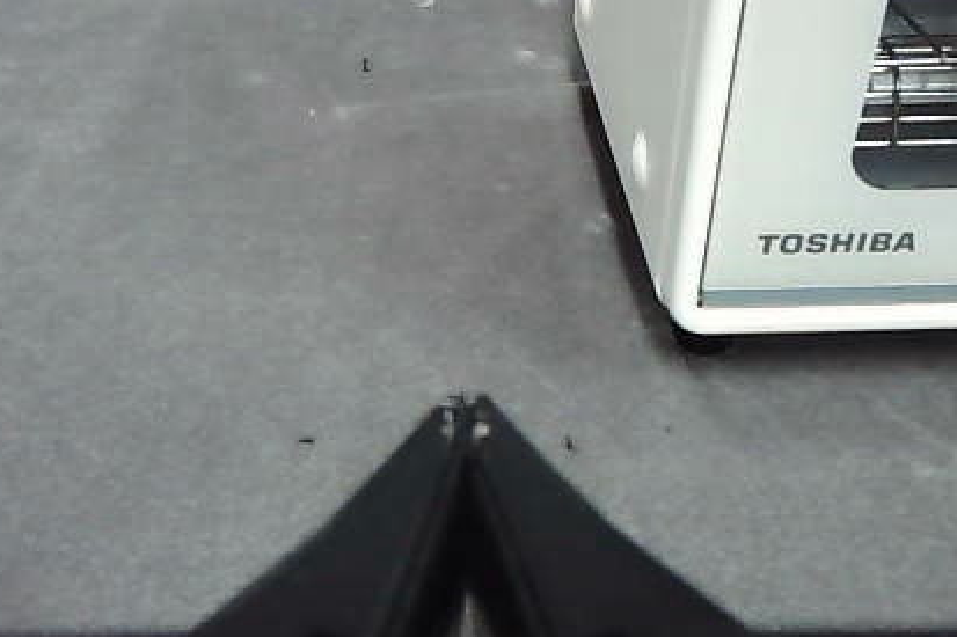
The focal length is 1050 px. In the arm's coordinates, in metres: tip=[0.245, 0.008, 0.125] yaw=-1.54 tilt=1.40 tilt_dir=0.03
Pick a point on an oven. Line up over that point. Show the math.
Oven: at (863, 10)
Spot straight below the gripper: below the picture
Offset right in the picture ≈ 0.088 m
Offset up in the picture ≈ 0.134 m
Picture right, in the arm's axes = (cos(yaw), sin(yaw)) = (cos(-1.54), sin(-1.54)) = (0.031, -1.000)
Picture up, in the arm's axes = (-sin(yaw), cos(yaw)) = (1.000, 0.031)
Move = offset right · picture right + offset up · picture up = 0.088 · (0.031, -1.000) + 0.134 · (1.000, 0.031) = (0.137, -0.084) m
Target = tip + move = (0.245, 0.008) + (0.137, -0.084) = (0.382, -0.076) m
Distance to move = √(0.137² + (-0.084)²) = 0.161 m
Lined up already (within 0.02 m)? 0.161 ≥ 0.02, so no
